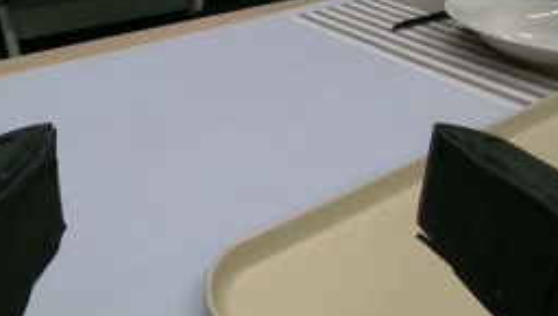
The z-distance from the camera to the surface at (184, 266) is 23.0 cm.
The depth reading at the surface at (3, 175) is 7.3 cm.
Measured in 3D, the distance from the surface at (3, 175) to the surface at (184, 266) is 16.5 cm.
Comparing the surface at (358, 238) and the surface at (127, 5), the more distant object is the surface at (127, 5).
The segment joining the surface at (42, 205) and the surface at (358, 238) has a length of 18.9 cm.
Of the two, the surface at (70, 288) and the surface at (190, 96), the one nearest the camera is the surface at (70, 288).
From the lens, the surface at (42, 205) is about 8.5 cm away.
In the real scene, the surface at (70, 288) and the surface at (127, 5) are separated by 167.5 cm, point to point.
